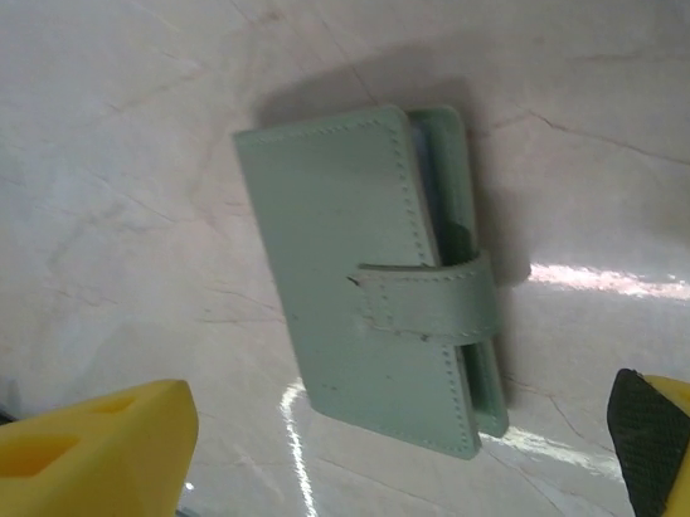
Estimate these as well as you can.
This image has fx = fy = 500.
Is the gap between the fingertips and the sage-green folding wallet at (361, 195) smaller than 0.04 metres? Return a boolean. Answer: False
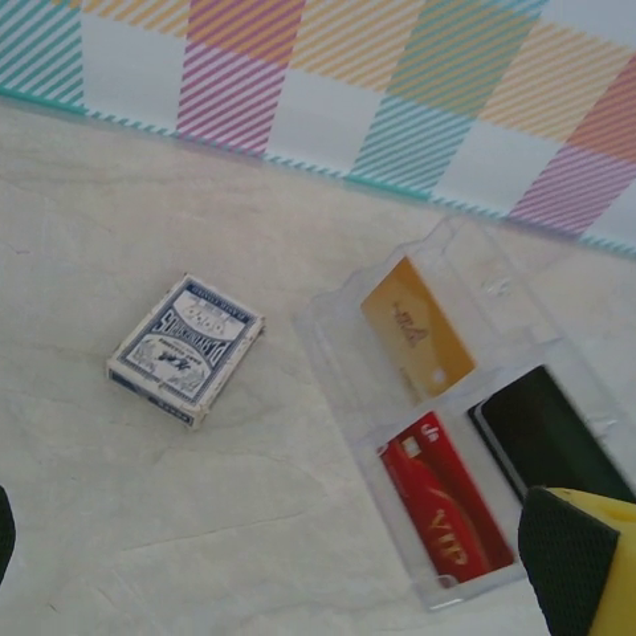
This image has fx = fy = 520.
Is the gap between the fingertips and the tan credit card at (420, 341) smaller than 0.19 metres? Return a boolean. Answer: False
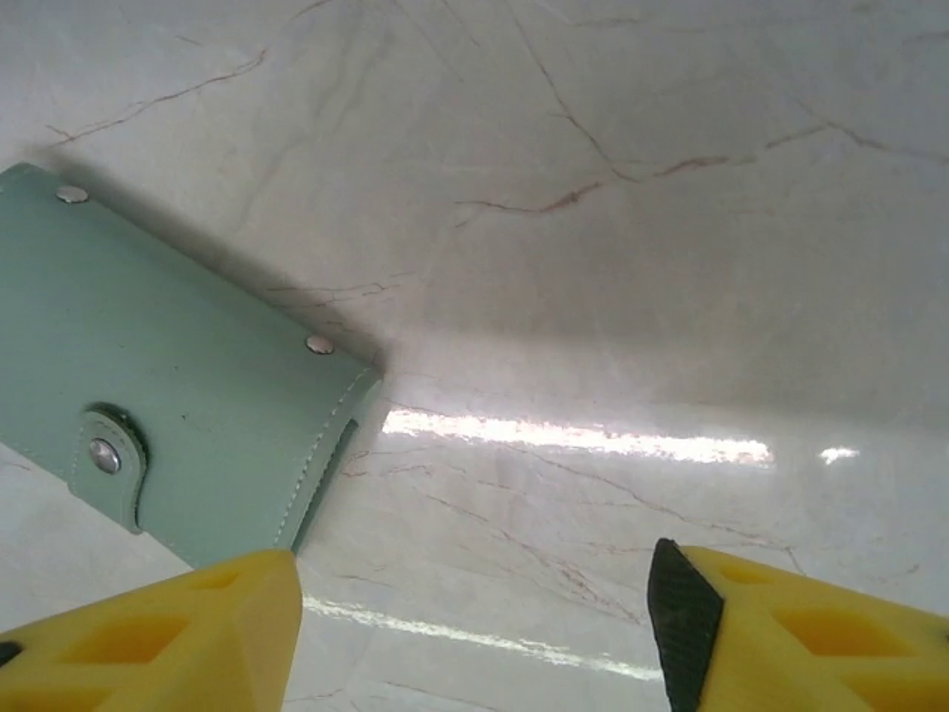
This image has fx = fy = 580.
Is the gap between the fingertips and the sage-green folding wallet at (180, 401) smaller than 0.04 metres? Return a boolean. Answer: False
